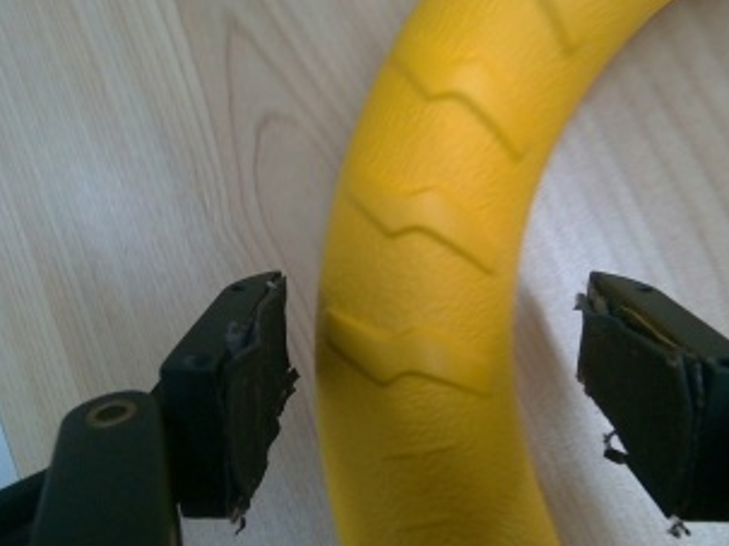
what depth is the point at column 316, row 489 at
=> 13.2 cm.
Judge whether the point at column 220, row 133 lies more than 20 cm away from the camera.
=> No.
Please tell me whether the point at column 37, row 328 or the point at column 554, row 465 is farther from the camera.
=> The point at column 37, row 328.
